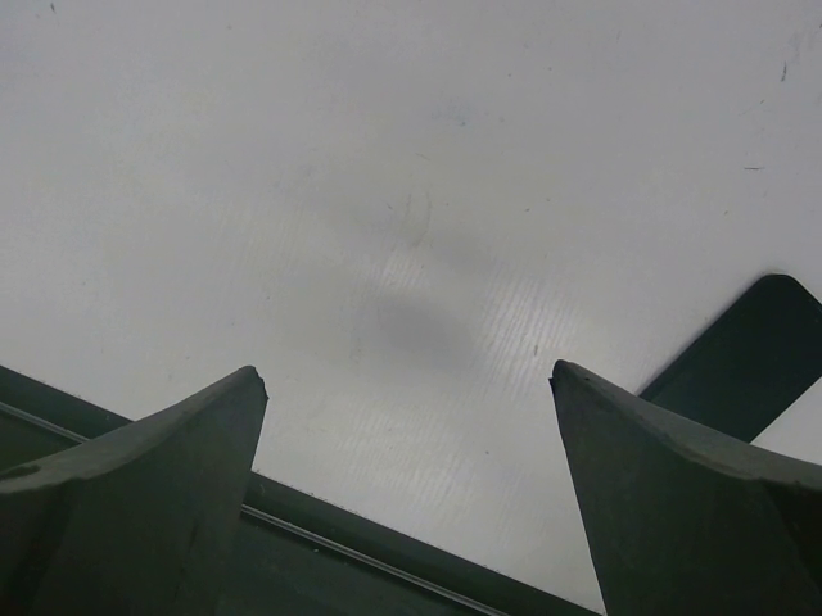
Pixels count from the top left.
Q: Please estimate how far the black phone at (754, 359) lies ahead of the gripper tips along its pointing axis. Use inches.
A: 4.6 in
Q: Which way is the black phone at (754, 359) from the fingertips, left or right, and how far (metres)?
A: Right 0.243 m
